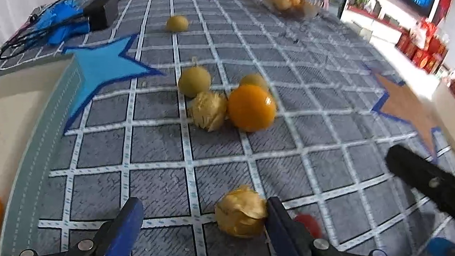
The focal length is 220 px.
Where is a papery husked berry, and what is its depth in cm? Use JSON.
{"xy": [241, 211], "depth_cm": 10.4}
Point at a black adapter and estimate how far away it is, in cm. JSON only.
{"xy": [100, 10], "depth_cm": 24.6}
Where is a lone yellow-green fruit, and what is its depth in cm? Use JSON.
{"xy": [177, 24], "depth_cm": 24.6}
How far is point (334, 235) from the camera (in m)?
0.12
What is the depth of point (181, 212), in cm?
12.6
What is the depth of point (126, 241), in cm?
8.6
